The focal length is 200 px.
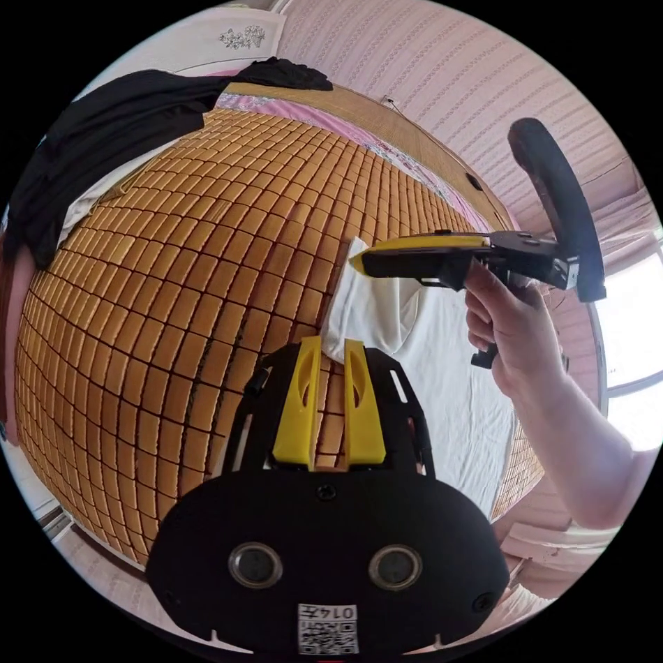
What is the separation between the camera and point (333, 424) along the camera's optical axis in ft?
0.625

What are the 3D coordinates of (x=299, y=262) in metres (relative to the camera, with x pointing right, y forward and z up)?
(-0.037, 0.222, 0.081)

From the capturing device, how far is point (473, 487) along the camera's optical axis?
0.855ft

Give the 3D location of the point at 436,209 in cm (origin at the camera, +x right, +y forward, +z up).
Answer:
(27.6, 42.1, 32.6)

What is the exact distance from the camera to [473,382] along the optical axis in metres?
0.313

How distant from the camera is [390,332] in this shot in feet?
0.818

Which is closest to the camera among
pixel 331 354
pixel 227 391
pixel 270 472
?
pixel 270 472

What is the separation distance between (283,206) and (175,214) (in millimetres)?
145

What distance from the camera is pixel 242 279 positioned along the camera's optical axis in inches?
7.55

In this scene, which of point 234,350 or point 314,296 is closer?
point 234,350

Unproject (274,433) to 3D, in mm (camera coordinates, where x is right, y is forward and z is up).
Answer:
(-21, 65, -37)

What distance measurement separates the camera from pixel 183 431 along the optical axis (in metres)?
0.135

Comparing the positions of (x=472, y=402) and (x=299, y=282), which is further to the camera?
(x=472, y=402)

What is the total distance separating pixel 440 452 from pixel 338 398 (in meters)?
0.202

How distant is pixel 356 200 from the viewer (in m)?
0.293

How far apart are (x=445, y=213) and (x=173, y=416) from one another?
68.8 cm

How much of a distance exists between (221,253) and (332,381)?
18.5 centimetres

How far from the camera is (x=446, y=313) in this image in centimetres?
31.6

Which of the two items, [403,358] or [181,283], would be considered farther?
[403,358]

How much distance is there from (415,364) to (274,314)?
19.6 centimetres

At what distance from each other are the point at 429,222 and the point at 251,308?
1.387ft

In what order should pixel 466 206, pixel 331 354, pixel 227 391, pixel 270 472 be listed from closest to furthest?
pixel 270 472 < pixel 227 391 < pixel 331 354 < pixel 466 206

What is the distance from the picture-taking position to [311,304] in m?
0.216
